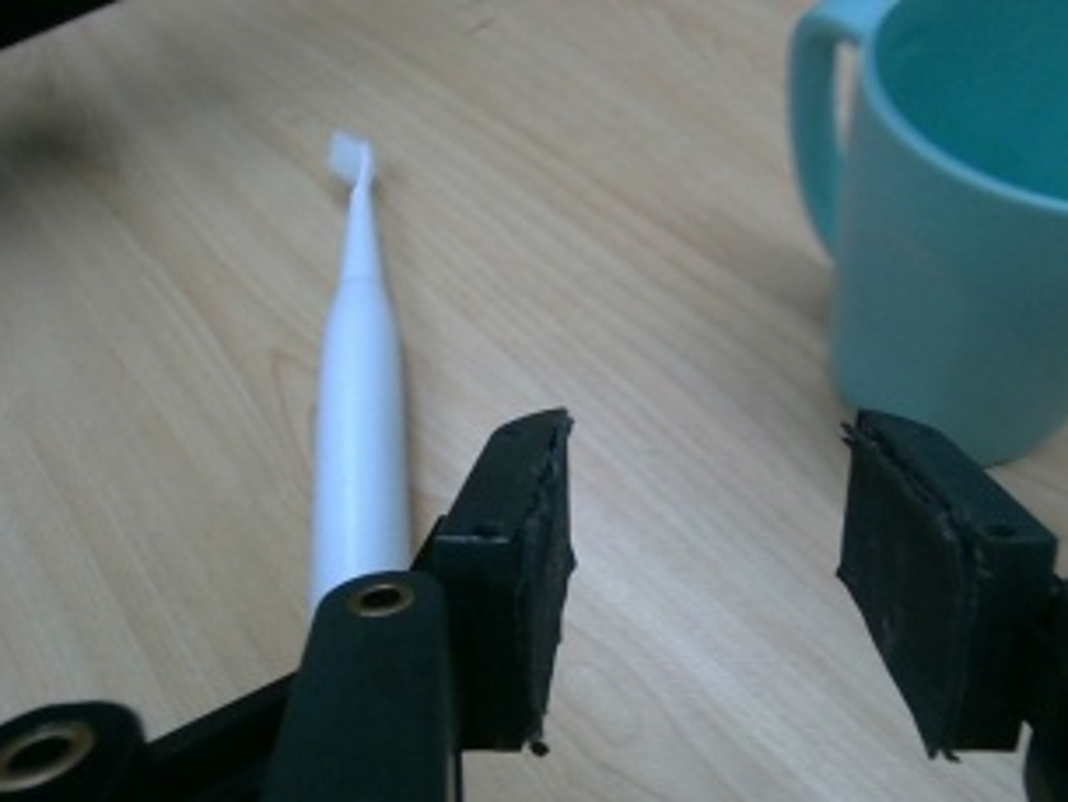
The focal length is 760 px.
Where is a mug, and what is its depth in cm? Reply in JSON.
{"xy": [1062, 159], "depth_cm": 19.7}
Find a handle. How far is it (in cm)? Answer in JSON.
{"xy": [814, 43], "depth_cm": 18.5}
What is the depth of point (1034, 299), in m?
0.152
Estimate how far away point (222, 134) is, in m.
0.322
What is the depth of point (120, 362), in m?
0.255
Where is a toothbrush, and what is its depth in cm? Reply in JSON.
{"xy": [362, 506], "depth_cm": 19.8}
